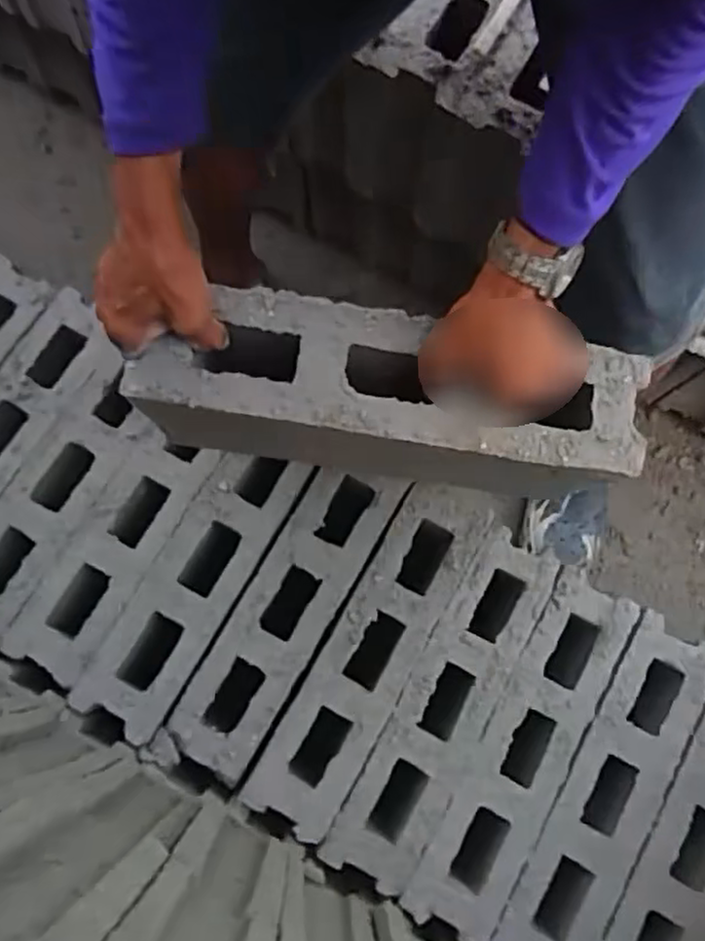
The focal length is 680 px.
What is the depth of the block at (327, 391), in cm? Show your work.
Edge pixels: (124, 365), (644, 444)
Physical size: about 46.5 cm
Size in pixels = sqrt((644 - 124)^2 + (444 - 365)^2) = 526 px
Depth = focal length * physical size / size in pixels = 680 * 46.5 / 526 = 60.1 cm
